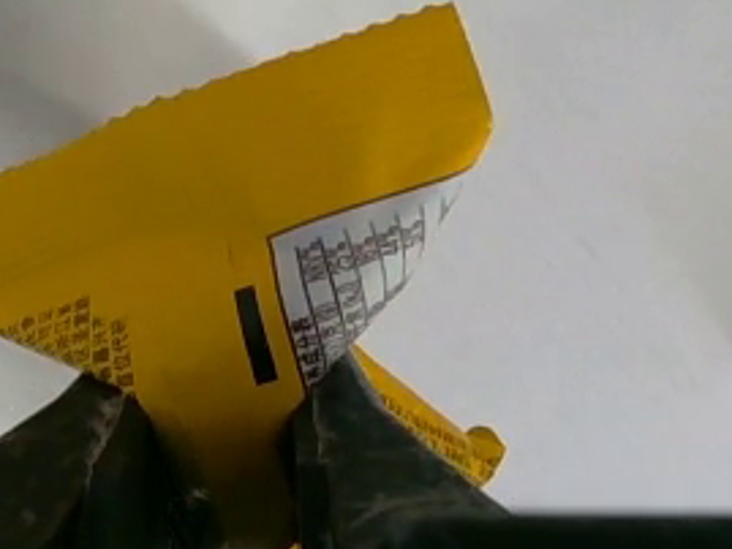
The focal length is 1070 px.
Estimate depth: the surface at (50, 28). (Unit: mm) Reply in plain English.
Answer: It's about 157 millimeters away.
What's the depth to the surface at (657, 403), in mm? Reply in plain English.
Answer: Its depth is about 376 millimeters.
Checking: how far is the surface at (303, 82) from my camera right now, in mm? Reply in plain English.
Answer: 108 millimeters or so.
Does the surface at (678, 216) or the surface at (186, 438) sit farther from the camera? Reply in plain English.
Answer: Looks like the surface at (678, 216).
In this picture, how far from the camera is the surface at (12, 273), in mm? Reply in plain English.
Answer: 111 millimeters, roughly.
